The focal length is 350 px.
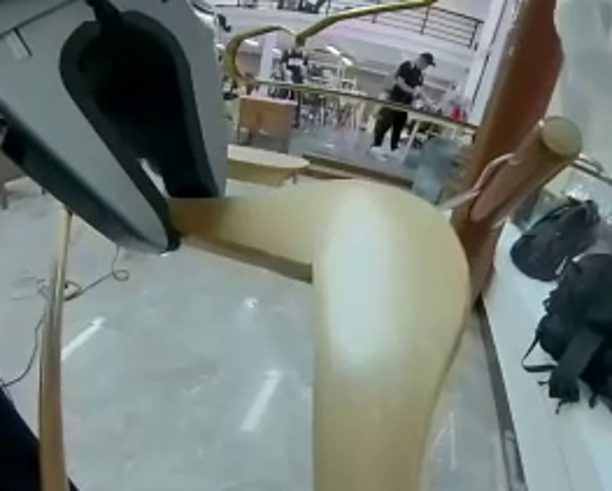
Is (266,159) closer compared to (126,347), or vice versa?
(126,347)

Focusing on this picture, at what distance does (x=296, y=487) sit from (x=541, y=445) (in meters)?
0.715

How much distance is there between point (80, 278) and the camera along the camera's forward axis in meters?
1.661

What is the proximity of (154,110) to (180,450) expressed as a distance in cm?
95.6

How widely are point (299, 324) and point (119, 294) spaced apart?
0.837 m

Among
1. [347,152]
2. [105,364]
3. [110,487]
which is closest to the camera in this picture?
[110,487]

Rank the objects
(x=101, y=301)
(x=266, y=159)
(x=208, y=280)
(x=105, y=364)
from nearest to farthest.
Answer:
(x=105, y=364) < (x=101, y=301) < (x=208, y=280) < (x=266, y=159)

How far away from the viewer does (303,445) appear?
2.957 feet

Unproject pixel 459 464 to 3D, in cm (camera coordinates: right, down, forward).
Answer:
(47.6, 66.7, 86.9)

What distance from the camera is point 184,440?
88.4 cm

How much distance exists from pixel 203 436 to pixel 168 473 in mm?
152

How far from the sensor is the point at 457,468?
33.54 inches

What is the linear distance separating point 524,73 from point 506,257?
179.5cm

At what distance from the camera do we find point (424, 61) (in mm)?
5245

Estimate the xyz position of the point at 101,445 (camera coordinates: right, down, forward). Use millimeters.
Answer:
(-603, 503, 829)

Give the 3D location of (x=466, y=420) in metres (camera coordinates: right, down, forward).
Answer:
(0.578, 0.607, 1.056)

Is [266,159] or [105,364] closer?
[105,364]

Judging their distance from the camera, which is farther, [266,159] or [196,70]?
[266,159]

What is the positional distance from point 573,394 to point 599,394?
130 millimetres

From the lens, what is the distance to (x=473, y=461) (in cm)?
87.6

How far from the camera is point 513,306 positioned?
1342 mm

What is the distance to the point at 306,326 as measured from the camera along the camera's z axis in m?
1.487

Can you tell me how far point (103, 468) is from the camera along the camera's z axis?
76.2cm
